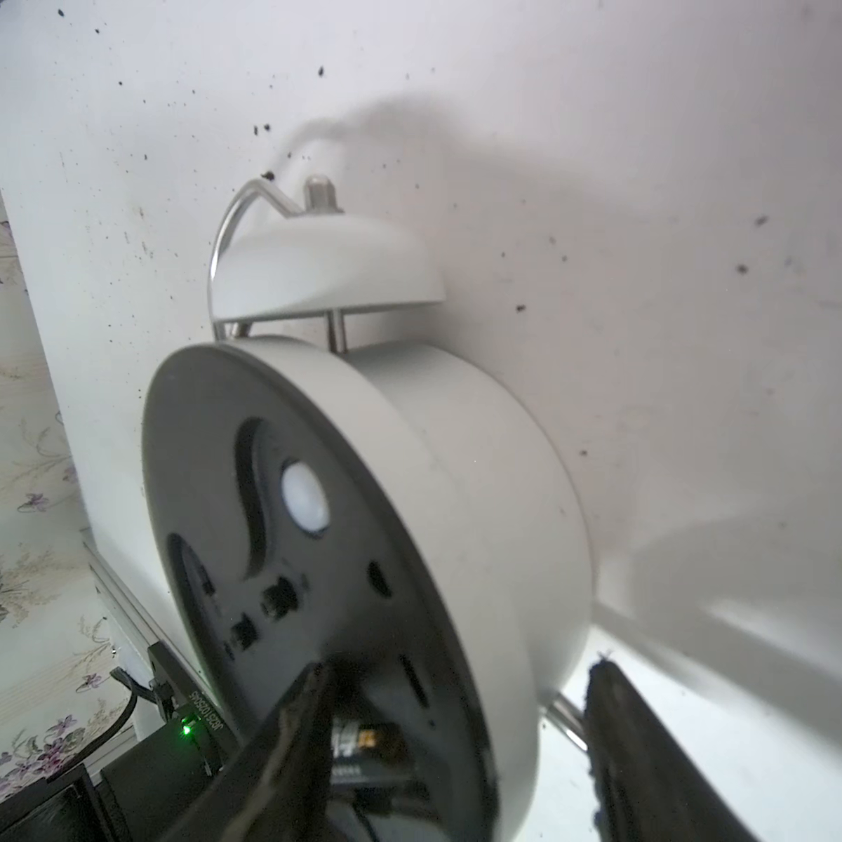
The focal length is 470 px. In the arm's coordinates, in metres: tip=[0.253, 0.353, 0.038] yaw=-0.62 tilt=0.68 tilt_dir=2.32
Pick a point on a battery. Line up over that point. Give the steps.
Battery: at (365, 739)
Spot straight below the gripper: (453, 687)
Gap right in the picture ≈ -0.006 m
Gap up in the picture ≈ 0.000 m
Picture right, in the arm's axes = (cos(yaw), sin(yaw)) = (cos(-0.62), sin(-0.62)) = (0.814, -0.581)
Picture up, in the arm's axes = (-sin(yaw), cos(yaw)) = (0.581, 0.814)
Move = gap right × picture right + gap up × picture up = -0.006 × (0.814, -0.581) + 0.000 × (0.581, 0.814) = (-0.005, 0.003) m
Target = tip + move = (0.253, 0.353) + (-0.005, 0.003) = (0.248, 0.356) m
Length of the move = √((-0.005)² + 0.003²) = 0.006 m
Lined up before the move (within 0.02 m)? 0.006 < 0.02, so yes
